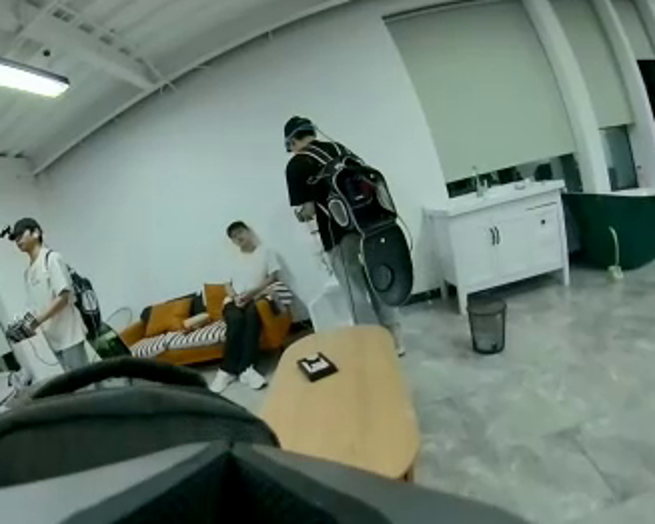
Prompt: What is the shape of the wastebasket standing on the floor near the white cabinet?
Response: Roughly cylindrical

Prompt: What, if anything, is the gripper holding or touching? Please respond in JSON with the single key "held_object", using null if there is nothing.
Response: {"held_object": null}

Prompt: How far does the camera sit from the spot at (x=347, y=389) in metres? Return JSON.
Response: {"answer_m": 0.93}

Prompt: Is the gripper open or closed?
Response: It cannot be clearly determined from this view whether the gripper is open or closed.

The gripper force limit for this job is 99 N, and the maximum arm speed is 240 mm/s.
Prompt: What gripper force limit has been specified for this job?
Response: 99 N

